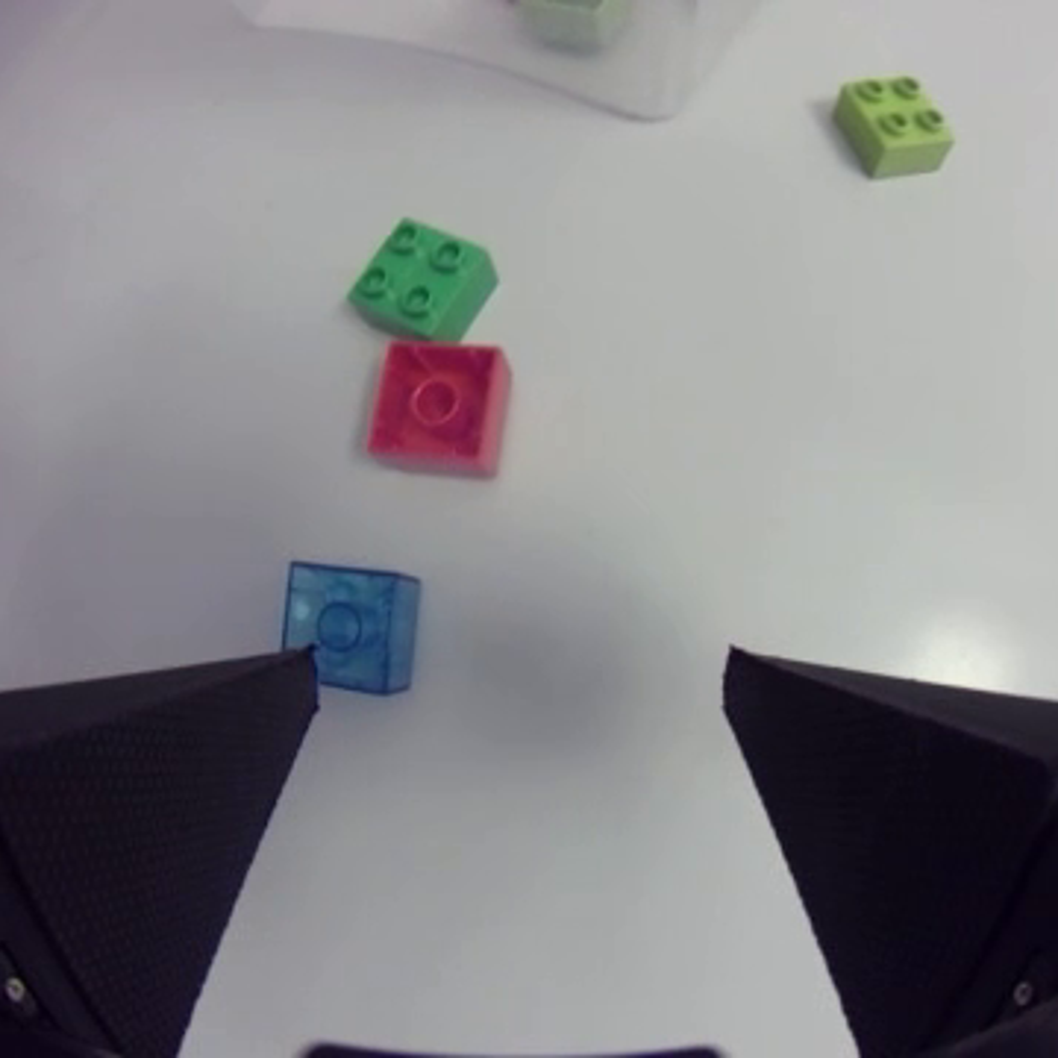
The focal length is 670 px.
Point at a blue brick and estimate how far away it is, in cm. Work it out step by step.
Position in the image: (351, 624)
Edge pixels: (342, 688), (356, 568)
Size in the image = sqrt((356 - 342)^2 + (688 - 568)^2) = 121 px
True size ≈ 3.2 cm
Depth = focal length * true size / size in the image = 670 * 3.2 / 121 = 17.7 cm
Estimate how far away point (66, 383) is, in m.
0.226
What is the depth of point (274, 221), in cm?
22.2
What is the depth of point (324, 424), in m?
0.201
